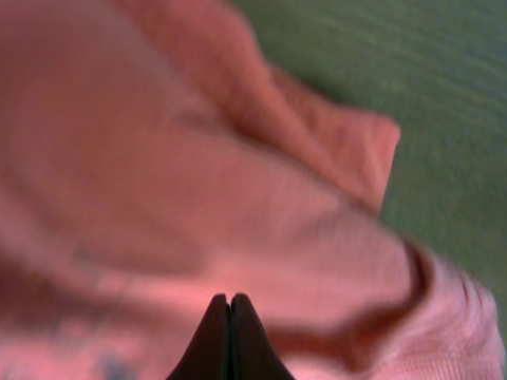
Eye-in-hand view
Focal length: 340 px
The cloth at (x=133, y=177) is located 3.2 inches from the end effector's fingertips.
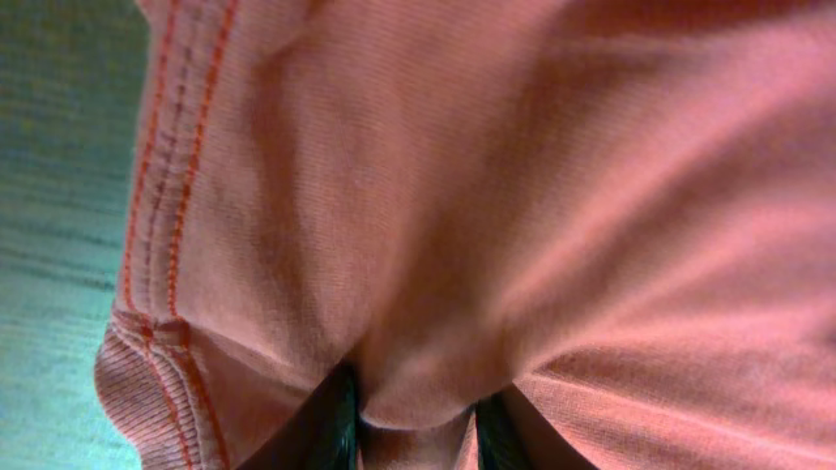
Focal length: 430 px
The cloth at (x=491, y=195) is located 1.8 inches from the end effector's fingertips.
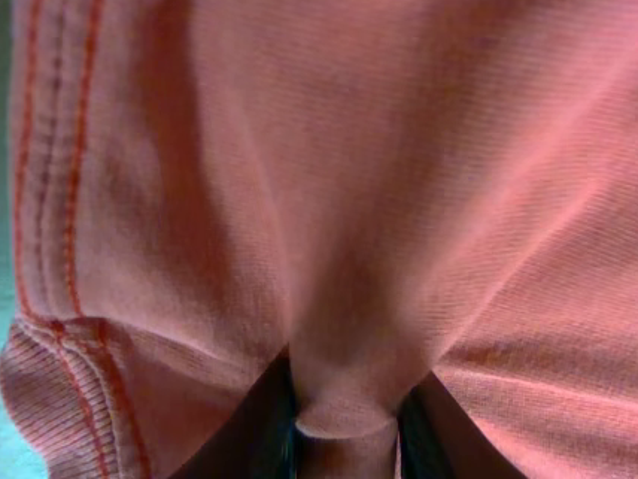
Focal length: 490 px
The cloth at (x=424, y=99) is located 2.2 inches from the end effector's fingertips.
